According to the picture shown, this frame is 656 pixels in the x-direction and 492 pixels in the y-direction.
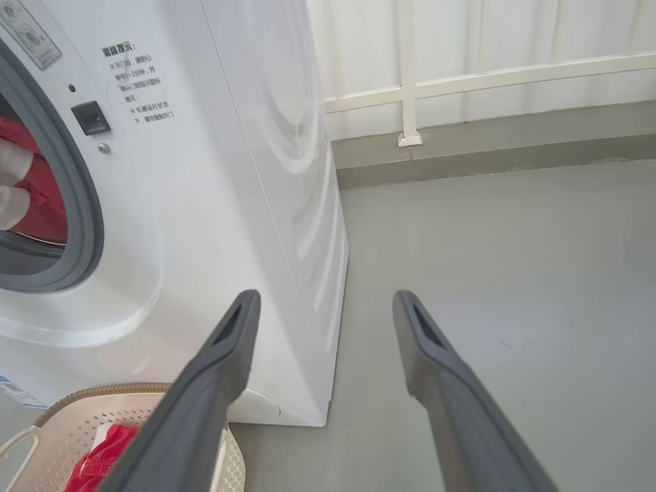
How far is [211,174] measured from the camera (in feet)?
0.804

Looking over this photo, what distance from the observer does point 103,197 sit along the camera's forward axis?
293mm

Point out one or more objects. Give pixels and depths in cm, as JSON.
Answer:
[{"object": "white railing", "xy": [495, 79], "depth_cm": 106.9}]

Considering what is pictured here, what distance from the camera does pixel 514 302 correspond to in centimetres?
63.9

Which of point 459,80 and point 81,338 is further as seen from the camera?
point 459,80

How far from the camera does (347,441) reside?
478 millimetres

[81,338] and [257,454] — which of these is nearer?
[81,338]

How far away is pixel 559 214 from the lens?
0.833 metres

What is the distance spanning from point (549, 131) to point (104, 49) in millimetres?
1177

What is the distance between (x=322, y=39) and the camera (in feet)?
3.486

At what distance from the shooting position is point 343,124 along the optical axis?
4.075 feet

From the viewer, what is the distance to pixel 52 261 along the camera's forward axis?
0.399 metres

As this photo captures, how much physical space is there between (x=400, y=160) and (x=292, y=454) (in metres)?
0.869

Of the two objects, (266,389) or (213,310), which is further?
(266,389)

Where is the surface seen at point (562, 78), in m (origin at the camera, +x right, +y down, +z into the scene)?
(0.692, -0.496, 1.038)

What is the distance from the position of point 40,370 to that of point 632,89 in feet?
5.621

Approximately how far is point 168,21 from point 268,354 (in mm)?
308

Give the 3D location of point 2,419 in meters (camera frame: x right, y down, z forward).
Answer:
(-0.668, 0.354, 0.610)
